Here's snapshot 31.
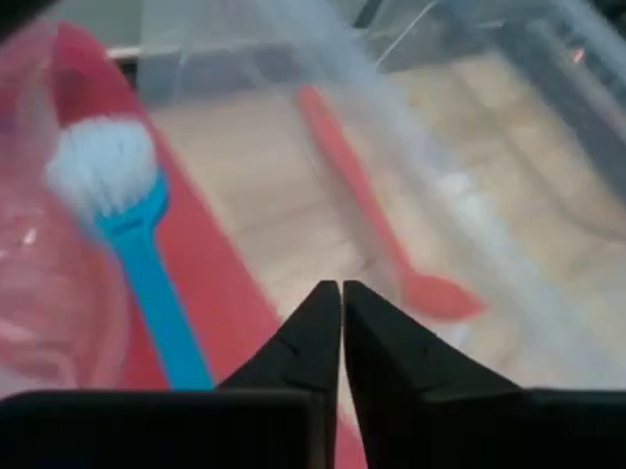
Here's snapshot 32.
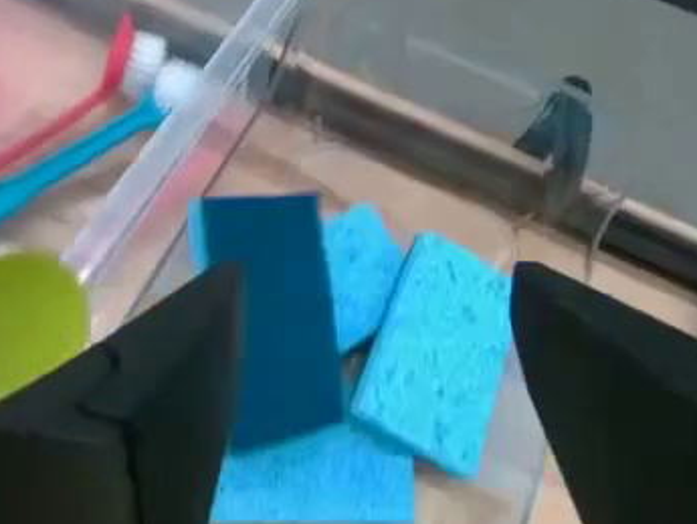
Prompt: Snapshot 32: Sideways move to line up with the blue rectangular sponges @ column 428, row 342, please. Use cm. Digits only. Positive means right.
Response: 4.6

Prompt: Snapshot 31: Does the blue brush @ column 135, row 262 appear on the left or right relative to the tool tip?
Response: left

